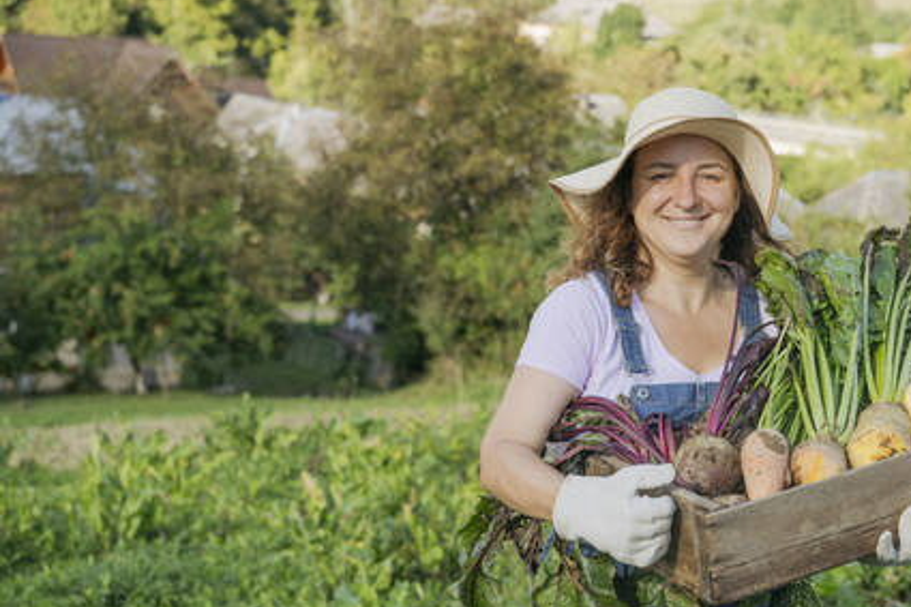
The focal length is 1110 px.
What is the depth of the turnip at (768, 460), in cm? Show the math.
Edges: (764, 428), (764, 498)
Actual size ≈ 12.0 cm
Size in pixels = 498 - 428 = 70 px
Distance from the camera = focal length × actual size / size in pixels = 1110 × 12.0 / 70 = 190.3 cm
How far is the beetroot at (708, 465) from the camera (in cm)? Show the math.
Edges: (673, 464), (740, 464)
Actual size ≈ 11.8 cm
Size in pixels = 740 - 673 = 67 px
Distance from the camera = focal length × actual size / size in pixels = 1110 × 11.8 / 67 = 195.5 cm
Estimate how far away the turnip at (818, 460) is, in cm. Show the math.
Edges: (789, 467), (845, 452)
Actual size ≈ 10.1 cm
Size in pixels = √((845 - 789)² + (467 - 452)²) = 58 px
Distance from the camera = focal length × actual size / size in pixels = 1110 × 10.1 / 58 = 193.3 cm
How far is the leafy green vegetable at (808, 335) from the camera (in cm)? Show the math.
Edges: (810, 250), (810, 437)
Actual size ≈ 36.8 cm
Size in pixels = 437 - 250 = 187 px
Distance from the camera = focal length × actual size / size in pixels = 1110 × 36.8 / 187 = 218.4 cm
